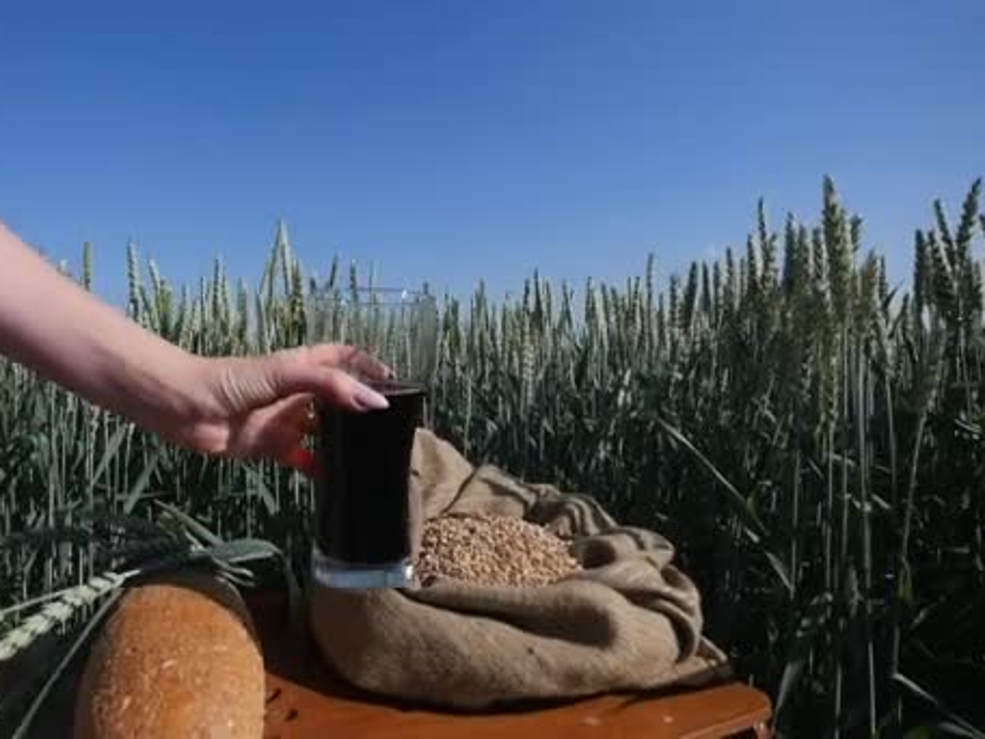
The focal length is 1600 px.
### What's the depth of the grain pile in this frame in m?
0.997

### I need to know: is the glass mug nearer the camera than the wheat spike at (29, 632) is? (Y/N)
N.

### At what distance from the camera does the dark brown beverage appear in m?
0.843

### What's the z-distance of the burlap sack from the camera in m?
0.912

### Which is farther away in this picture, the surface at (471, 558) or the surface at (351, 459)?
surface at (471, 558)

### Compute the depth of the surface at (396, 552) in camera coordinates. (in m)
0.867

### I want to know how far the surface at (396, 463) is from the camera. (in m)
0.856

